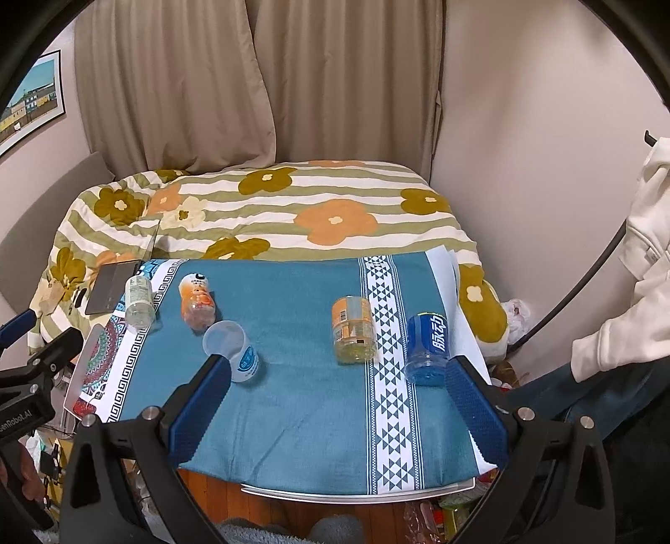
Operator: Which of pixel (466,487) or pixel (238,99) is the shorter distance from the camera?
Robot: Pixel (466,487).
Operator: Which of pixel (217,267) or pixel (328,183) is the shorter distance from the camera?
Robot: Pixel (217,267).
Operator: Which of pixel (195,314) or pixel (350,185) is the shorter distance from the camera?
Robot: Pixel (195,314).
